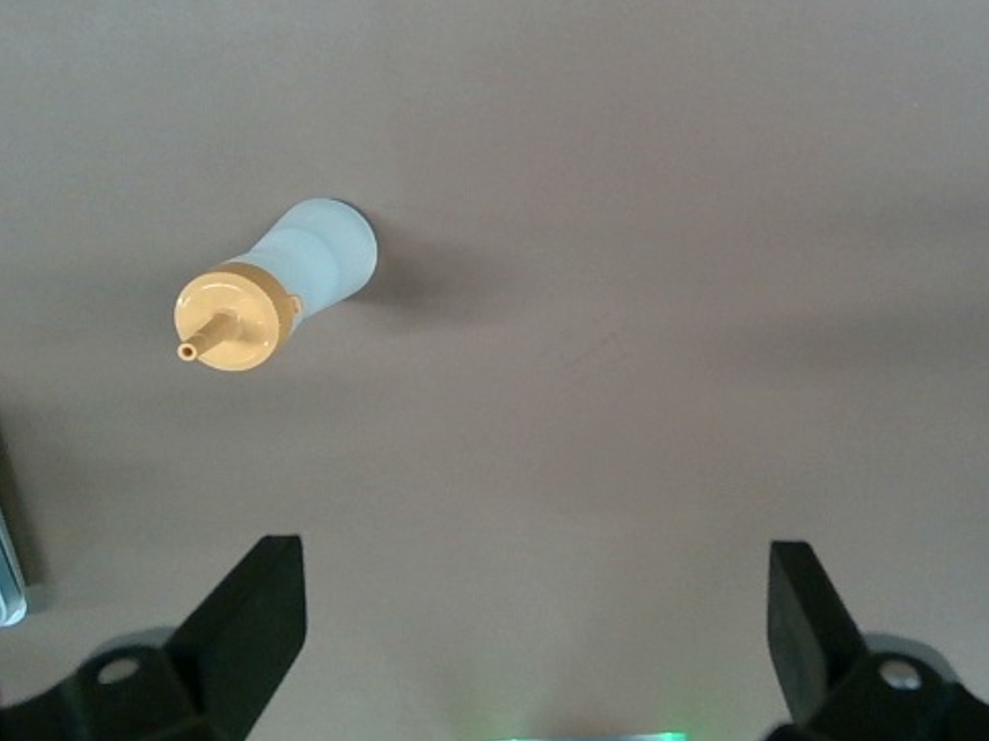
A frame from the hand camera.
Are the gripper fingertips closer than 70 centimetres to the bottle near column 236, row 312? yes
